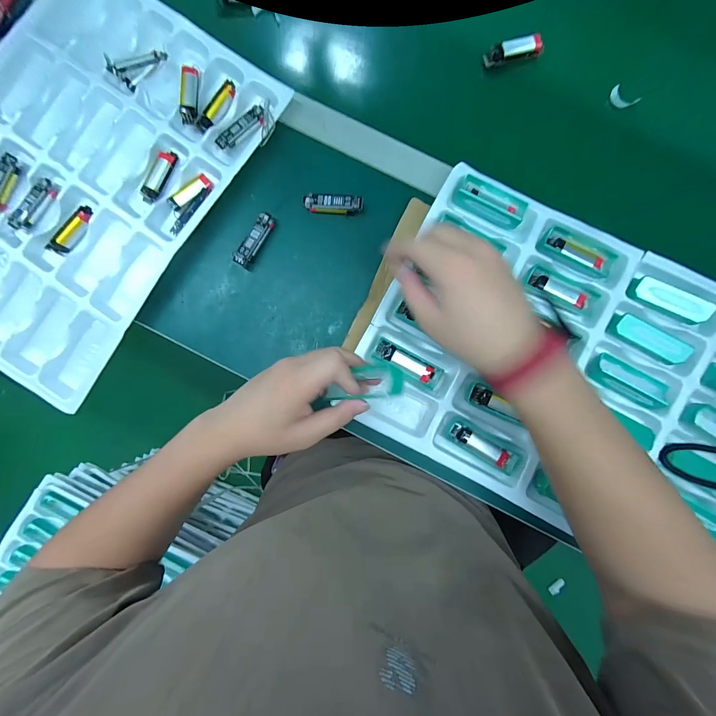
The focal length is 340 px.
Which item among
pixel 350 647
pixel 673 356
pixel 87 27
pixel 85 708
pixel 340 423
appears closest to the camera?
pixel 85 708

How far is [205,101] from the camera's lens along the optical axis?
40.2cm

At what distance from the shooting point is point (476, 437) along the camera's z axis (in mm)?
377

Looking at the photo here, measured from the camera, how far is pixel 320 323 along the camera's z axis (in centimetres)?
40.2

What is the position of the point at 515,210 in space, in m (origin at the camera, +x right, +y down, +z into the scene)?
(0.181, -0.170, 0.386)

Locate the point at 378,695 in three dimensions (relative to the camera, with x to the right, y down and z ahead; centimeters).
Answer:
(1.1, 17.4, 17.3)

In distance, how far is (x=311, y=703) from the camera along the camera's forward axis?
0.531ft

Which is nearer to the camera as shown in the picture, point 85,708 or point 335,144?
point 85,708

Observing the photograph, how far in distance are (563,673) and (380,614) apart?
0.434ft

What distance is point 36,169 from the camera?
0.403 metres

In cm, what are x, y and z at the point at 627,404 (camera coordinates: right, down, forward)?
(29.7, 5.2, 37.0)

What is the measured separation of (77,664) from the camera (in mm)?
179

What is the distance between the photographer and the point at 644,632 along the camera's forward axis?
0.228 meters

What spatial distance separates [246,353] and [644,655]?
42.4 centimetres

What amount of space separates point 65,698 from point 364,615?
15.6 cm

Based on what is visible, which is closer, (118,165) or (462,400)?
(462,400)

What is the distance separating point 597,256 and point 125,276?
55.5 cm

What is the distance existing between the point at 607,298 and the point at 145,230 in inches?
20.91

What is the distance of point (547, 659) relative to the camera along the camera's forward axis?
0.776 ft

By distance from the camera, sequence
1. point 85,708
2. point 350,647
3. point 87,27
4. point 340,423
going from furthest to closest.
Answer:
1. point 87,27
2. point 340,423
3. point 350,647
4. point 85,708

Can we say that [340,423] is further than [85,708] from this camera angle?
Yes

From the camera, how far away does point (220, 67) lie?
40.6 cm

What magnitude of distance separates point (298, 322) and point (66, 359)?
28.8 cm
